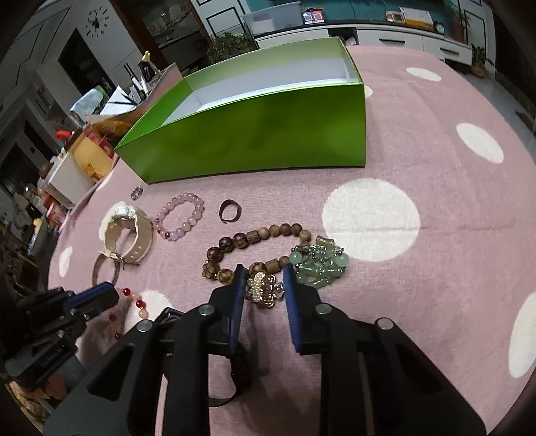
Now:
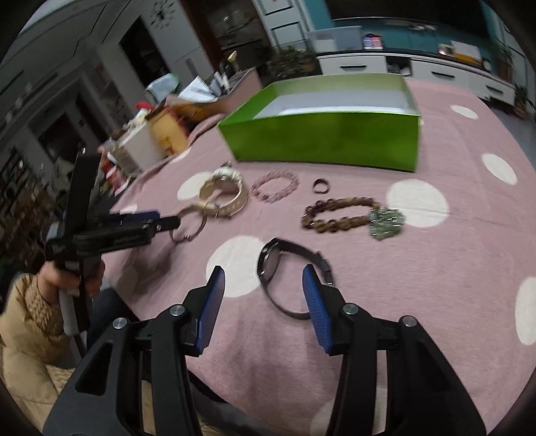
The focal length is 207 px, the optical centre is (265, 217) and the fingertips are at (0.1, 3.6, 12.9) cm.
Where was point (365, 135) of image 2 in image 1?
[293, 123]
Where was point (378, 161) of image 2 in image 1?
[314, 158]
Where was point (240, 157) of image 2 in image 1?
[149, 179]
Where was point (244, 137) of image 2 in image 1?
[147, 153]
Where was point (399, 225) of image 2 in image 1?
[338, 268]
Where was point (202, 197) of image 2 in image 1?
[108, 244]
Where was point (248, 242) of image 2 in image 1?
[154, 298]
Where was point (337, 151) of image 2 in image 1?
[258, 153]
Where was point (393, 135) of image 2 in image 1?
[330, 117]
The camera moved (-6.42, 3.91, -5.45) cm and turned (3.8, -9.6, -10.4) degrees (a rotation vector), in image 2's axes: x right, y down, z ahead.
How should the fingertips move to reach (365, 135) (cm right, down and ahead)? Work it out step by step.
Match in image 1: (293, 123)
Lens distortion: too large to triangulate
Estimated depth ≈ 19.4 cm
Right of the camera ≈ 11.0 cm
Down from the camera ≈ -9.0 cm
From the fingertips = (right, down, depth) - fingertips = (11.0, -9.0, 19.4) - (0.1, 3.6, 12.9) = (10.9, -12.6, 6.5) cm
Would the fingertips close on that exact spot? no
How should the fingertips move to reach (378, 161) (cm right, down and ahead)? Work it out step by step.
Match in image 1: (314, 158)
Lens distortion: too large to triangulate
Estimated depth ≈ 21.0 cm
Right of the camera ≈ 13.3 cm
Down from the camera ≈ -6.6 cm
From the fingertips = (right, down, depth) - fingertips = (13.3, -6.6, 21.0) - (0.1, 3.6, 12.9) = (13.2, -10.2, 8.1) cm
Would the fingertips close on that exact spot? no
